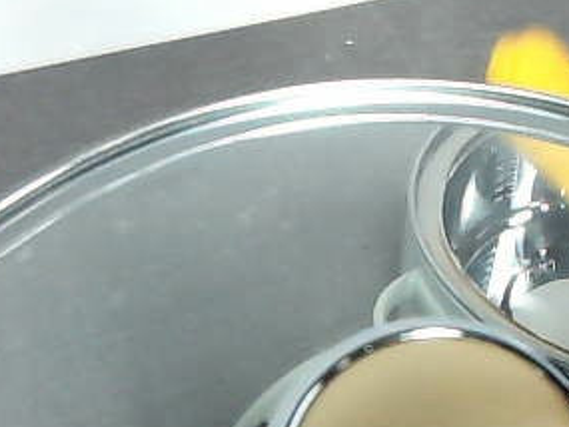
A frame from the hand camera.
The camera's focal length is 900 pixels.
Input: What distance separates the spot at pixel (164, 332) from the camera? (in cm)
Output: 50.6 centimeters
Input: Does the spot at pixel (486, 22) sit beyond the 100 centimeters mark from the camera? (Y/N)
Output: N
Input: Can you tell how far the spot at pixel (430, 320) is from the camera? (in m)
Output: 0.113 meters
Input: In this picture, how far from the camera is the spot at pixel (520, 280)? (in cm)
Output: 51.1 centimeters
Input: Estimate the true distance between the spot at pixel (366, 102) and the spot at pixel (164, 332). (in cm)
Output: 32.4 centimeters
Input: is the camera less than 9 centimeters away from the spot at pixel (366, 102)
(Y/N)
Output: N
